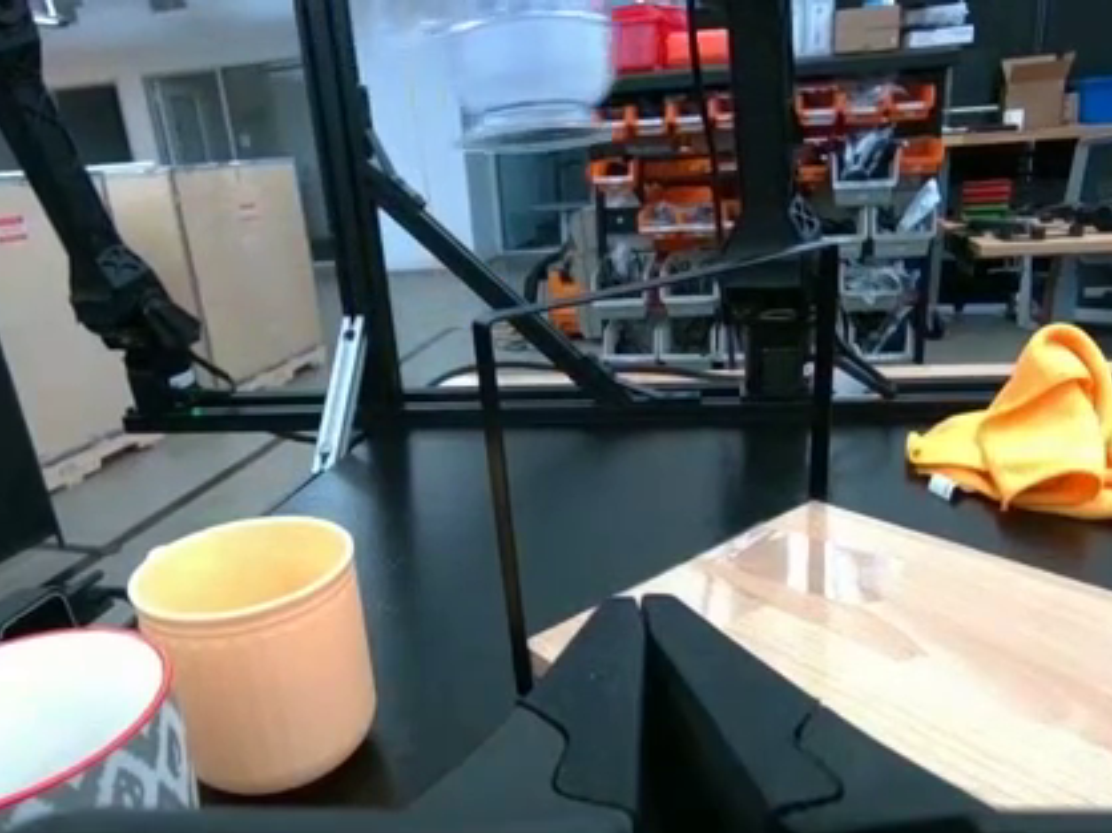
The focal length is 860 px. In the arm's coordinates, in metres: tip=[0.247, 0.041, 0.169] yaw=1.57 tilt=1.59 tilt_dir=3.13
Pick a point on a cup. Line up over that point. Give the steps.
Cup: at (224, 581)
Where the gripper would land: below the image
Error right in the image ≈ -0.160 m
Error up in the image ≈ 0.238 m
Image right, in the arm's axes = (cos(yaw), sin(yaw)) = (cos(1.57), sin(1.57)) = (0.001, 1.000)
Image up, in the arm's axes = (-sin(yaw), cos(yaw)) = (-1.000, 0.001)
Move = error right · image right + error up · image up = -0.160 · (0.001, 1.000) + 0.238 · (-1.000, 0.001) = (-0.238, -0.160) m
Target = tip + move = (0.247, 0.041) + (-0.238, -0.160) = (0.009, -0.119) m
Distance to move = √((-0.238)² + (-0.160)²) = 0.287 m
Lined up before the move (within 0.02 m)? 0.287 ≥ 0.02, so no
